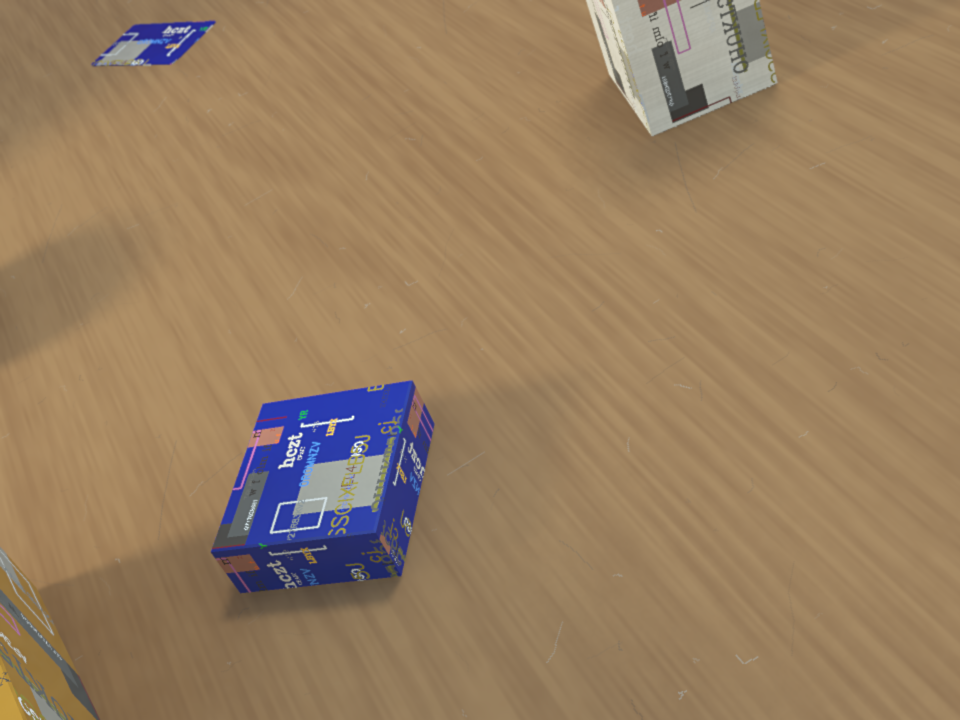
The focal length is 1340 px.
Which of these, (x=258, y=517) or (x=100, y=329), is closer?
(x=258, y=517)

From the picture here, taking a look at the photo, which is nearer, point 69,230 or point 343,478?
point 343,478

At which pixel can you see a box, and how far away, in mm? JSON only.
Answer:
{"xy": [327, 489], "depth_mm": 511}

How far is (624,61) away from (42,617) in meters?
0.367

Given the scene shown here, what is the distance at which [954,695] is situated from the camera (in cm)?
39.6

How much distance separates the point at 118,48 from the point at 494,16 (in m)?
0.316

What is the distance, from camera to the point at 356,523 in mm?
493

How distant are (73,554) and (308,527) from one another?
13.7 centimetres

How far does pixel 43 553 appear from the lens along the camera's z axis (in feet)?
1.918

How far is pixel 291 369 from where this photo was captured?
62.2cm

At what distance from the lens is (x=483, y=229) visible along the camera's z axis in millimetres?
653

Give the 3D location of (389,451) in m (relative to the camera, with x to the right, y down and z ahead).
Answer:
(-0.035, 0.035, 0.516)

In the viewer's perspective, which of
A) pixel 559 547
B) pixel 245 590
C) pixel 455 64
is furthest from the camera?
pixel 455 64

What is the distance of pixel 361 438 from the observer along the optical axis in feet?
1.728

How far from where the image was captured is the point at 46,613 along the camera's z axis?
0.548 m

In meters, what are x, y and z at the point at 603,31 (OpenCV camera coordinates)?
(0.062, -0.166, 0.676)

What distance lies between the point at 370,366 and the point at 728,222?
0.172 m

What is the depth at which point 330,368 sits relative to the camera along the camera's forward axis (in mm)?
613
